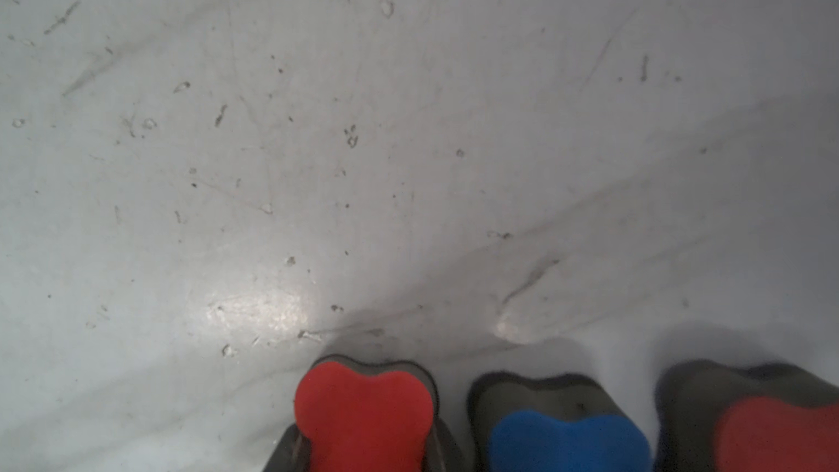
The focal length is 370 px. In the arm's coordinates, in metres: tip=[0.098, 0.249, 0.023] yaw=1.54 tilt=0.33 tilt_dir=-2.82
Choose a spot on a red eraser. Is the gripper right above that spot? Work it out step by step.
Red eraser: at (364, 402)
Spot straight below the gripper: (367, 441)
Gap right in the picture ~ 0.000 m
Gap up in the picture ~ 0.014 m
Picture right, in the arm's axes = (cos(yaw), sin(yaw)) = (cos(1.54), sin(1.54)) = (0.031, 1.000)
Picture up, in the arm's axes = (-sin(yaw), cos(yaw)) = (-1.000, 0.031)
Move = gap right * picture right + gap up * picture up = 0.000 * (0.031, 1.000) + 0.014 * (-1.000, 0.031) = (-0.014, 0.000) m
Target = tip + move = (0.098, 0.249) + (-0.014, 0.000) = (0.084, 0.249) m
Length of the move = sqrt((-0.014)**2 + 0.000**2) = 0.014 m
Lined up (within 0.02 m)? 0.014 < 0.02, so yes
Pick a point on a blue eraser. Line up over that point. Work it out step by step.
Blue eraser: at (564, 459)
Spot straight below the gripper: (367, 441)
Gap right in the picture ~ 0.045 m
Gap up in the picture ~ 0.004 m
Picture right, in the arm's axes = (cos(yaw), sin(yaw)) = (cos(1.54), sin(1.54)) = (0.031, 1.000)
Picture up, in the arm's axes = (-sin(yaw), cos(yaw)) = (-1.000, 0.031)
Move = gap right * picture right + gap up * picture up = 0.045 * (0.031, 1.000) + 0.004 * (-1.000, 0.031) = (-0.003, 0.045) m
Target = tip + move = (0.098, 0.249) + (-0.003, 0.045) = (0.095, 0.294) m
Length of the move = sqrt((-0.003)**2 + 0.045**2) = 0.045 m
Lined up before moving (within 0.02 m)? 0.045 >= 0.02, so no
